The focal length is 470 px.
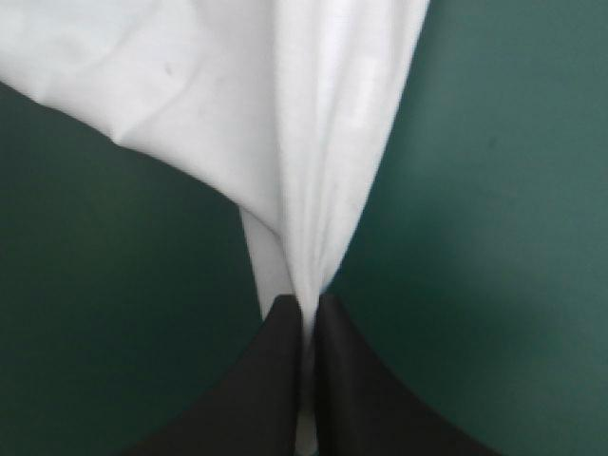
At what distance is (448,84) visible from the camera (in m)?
0.154

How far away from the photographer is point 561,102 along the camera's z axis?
14.7cm

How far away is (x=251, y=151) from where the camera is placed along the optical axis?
15.5 centimetres

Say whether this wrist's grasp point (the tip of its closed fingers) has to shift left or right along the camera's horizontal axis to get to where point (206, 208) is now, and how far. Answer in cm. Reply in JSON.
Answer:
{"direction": "left", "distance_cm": 3.6}

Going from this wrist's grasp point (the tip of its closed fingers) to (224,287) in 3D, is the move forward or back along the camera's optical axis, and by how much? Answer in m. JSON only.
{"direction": "forward", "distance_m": 0.046}

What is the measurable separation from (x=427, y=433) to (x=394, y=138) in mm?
107

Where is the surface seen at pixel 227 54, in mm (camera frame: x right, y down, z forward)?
(-26, -52, 161)

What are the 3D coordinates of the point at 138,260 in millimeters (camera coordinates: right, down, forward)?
(-61, 20, 176)

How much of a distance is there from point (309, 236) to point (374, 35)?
0.062 metres

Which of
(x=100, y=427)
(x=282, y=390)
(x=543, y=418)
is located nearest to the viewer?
(x=282, y=390)

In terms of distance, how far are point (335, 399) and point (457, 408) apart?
0.093m

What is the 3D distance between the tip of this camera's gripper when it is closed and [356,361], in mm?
37

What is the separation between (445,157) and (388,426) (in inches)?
4.12

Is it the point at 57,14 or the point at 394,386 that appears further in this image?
the point at 57,14

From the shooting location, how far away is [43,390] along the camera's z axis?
0.184m

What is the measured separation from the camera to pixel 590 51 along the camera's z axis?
0.146 m

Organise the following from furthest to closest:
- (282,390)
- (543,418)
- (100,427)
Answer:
(100,427)
(543,418)
(282,390)

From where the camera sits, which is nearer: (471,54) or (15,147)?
(471,54)

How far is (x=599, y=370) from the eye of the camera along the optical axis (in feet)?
0.466

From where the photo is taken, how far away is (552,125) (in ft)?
0.484

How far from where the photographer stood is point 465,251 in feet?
0.496

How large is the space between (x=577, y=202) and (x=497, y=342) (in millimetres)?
50

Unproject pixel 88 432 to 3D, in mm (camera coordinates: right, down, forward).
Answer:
(-81, 86, 179)

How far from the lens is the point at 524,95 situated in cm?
14.9

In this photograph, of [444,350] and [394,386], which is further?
[444,350]

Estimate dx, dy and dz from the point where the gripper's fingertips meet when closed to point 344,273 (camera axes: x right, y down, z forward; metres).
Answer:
(0.013, -0.009, 0.036)

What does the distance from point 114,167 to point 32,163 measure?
0.035m
